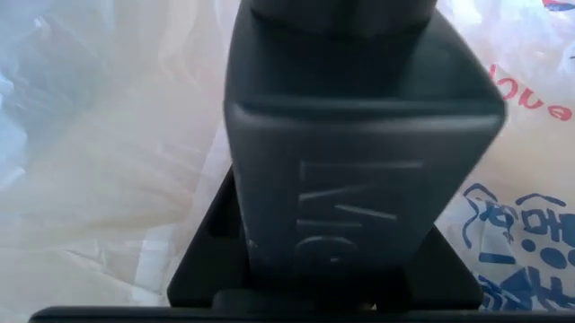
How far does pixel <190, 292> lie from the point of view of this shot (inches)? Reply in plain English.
The range from the camera to pixel <190, 292> is 2.6 in.

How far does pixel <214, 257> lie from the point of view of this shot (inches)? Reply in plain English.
The range from the camera to pixel <214, 257> is 2.8 in.

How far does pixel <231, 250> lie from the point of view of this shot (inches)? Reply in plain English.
The range from the camera to pixel <231, 250> is 2.9 in.

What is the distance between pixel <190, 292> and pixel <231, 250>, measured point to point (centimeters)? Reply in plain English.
The straight-line distance between pixel <190, 292> and pixel <231, 250> is 1.3 cm.

